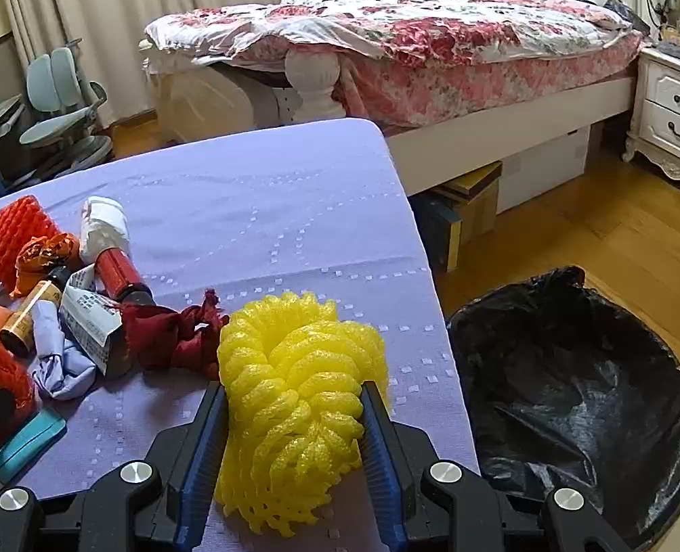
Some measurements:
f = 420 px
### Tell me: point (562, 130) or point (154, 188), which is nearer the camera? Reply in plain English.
Point (154, 188), by the look of it.

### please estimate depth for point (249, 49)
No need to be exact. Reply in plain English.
Point (249, 49) sits about 0.69 metres away.

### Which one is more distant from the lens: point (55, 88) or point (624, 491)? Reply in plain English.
It's point (55, 88).

